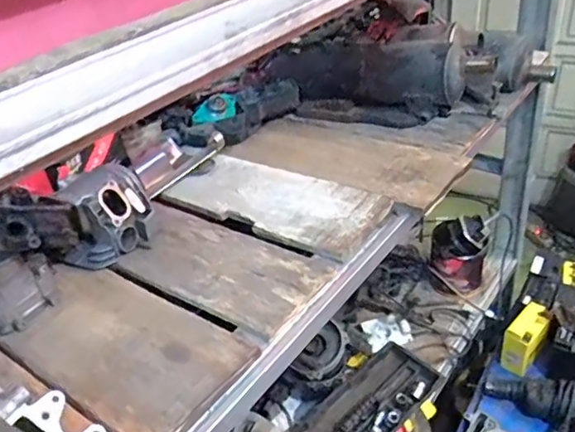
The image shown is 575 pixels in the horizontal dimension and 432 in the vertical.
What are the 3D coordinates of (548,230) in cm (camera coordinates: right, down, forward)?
(102.6, 5.5, 217.2)

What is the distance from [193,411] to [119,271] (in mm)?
291

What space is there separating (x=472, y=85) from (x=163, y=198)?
585mm

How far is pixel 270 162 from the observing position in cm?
101.7

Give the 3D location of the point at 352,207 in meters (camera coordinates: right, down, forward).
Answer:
(0.098, -0.013, 0.837)

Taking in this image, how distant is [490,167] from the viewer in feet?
4.882

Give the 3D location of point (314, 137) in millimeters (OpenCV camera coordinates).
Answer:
(51, -149, 1053)

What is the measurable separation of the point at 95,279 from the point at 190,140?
0.346 metres

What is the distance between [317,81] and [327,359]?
22.61 inches

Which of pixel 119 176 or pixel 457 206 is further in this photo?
pixel 457 206

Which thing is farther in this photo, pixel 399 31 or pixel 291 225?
pixel 399 31

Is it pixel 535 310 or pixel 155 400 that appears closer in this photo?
pixel 155 400

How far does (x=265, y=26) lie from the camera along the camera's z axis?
0.440 m

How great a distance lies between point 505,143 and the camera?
4.592ft

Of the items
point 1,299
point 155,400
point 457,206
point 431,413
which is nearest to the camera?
point 155,400

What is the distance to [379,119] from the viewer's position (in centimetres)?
107.0

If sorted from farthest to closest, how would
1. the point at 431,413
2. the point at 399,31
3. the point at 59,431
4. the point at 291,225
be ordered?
the point at 431,413
the point at 399,31
the point at 291,225
the point at 59,431

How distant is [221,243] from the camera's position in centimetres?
83.0

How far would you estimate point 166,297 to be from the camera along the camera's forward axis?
755 mm

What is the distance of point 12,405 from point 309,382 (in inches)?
31.03

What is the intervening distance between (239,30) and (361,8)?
0.726 m

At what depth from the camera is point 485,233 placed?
135.6 cm

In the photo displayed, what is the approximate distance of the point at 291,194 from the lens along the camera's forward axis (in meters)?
0.883
